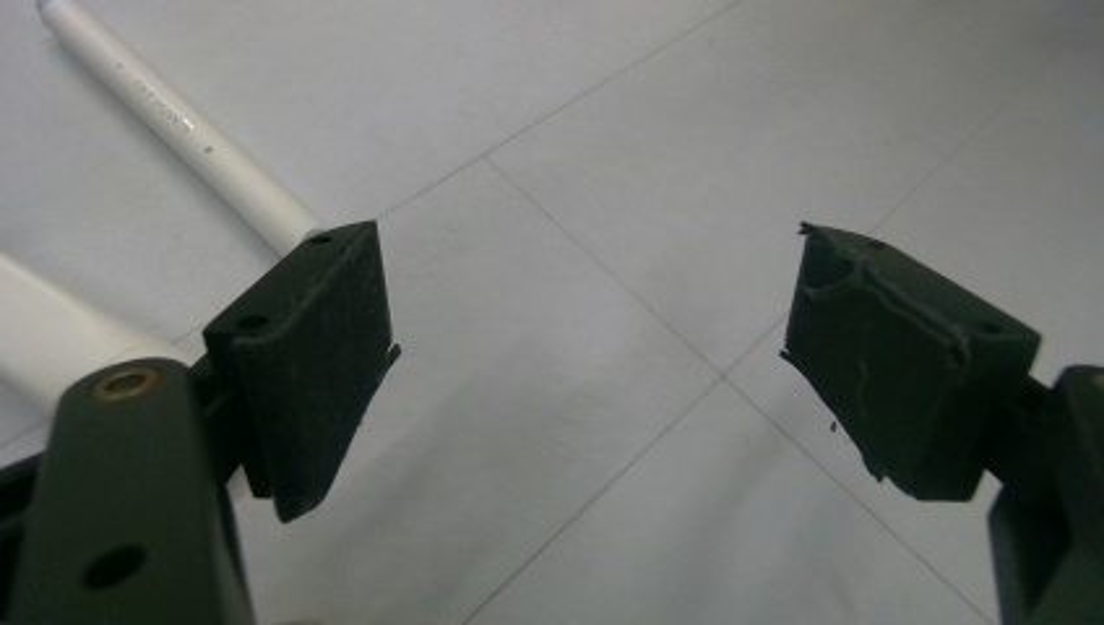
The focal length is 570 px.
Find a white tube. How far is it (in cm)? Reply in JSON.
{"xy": [251, 191], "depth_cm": 14.4}
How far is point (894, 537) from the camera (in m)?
0.119
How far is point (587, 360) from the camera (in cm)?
13.6
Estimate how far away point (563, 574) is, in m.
0.113
